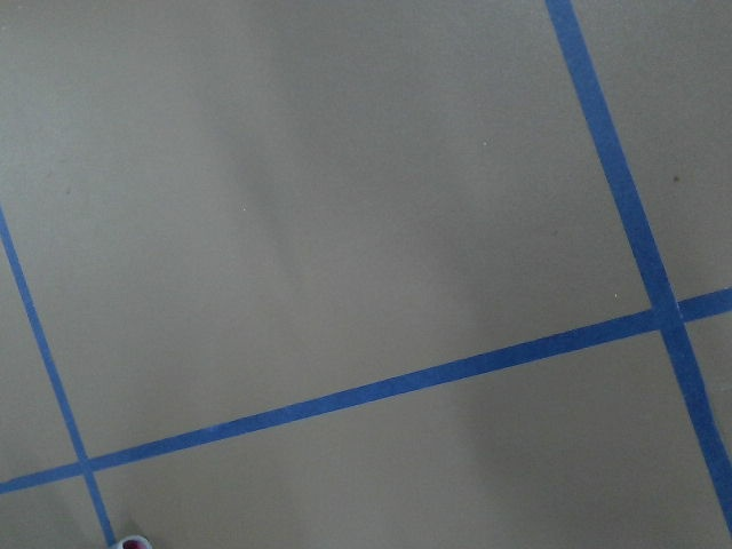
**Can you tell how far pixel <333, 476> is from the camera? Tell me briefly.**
Along the camera's viewing axis, pixel <333, 476> is 31 cm out.

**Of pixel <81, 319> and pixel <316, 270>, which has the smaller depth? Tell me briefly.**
The nearer to the camera, of pixel <81, 319> and pixel <316, 270>, is pixel <316, 270>.

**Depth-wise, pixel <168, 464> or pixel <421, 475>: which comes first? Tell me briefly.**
Comparing pixel <168, 464> with pixel <421, 475>, the nearer to the camera is pixel <421, 475>.

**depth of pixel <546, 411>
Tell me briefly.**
Pixel <546, 411> has a depth from the camera of 26 cm.

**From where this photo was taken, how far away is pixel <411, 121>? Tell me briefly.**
Pixel <411, 121> lies at roughly 27 cm from the camera.

